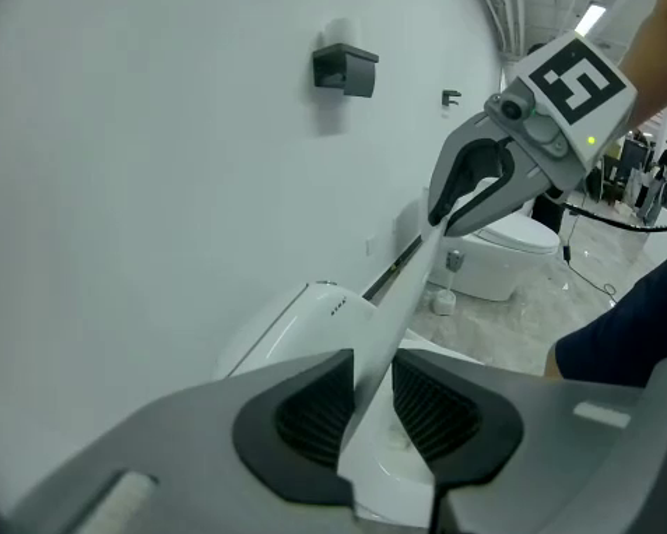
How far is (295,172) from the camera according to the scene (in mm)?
591

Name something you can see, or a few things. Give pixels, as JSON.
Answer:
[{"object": "thin lid", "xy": [390, 308]}]

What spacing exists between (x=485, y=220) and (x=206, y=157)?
20.95 inches

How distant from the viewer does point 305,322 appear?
0.398 metres

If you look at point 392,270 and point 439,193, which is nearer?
point 439,193

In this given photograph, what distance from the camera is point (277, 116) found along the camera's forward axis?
0.477m

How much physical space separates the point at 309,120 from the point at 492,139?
0.566 meters

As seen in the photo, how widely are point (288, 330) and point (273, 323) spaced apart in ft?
0.095

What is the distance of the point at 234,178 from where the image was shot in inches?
18.72

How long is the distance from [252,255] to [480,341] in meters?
1.081

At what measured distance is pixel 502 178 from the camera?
0.134 metres

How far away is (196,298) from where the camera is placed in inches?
20.08

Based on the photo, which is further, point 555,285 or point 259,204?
point 555,285

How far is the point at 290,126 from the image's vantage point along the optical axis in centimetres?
51.4

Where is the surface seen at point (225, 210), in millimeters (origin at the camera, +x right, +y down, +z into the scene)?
(-267, -133, 492)

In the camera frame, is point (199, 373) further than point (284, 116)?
Yes

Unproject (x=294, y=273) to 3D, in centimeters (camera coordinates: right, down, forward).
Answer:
(-13.5, 2.2, 73.2)

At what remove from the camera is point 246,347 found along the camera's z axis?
33.7 centimetres
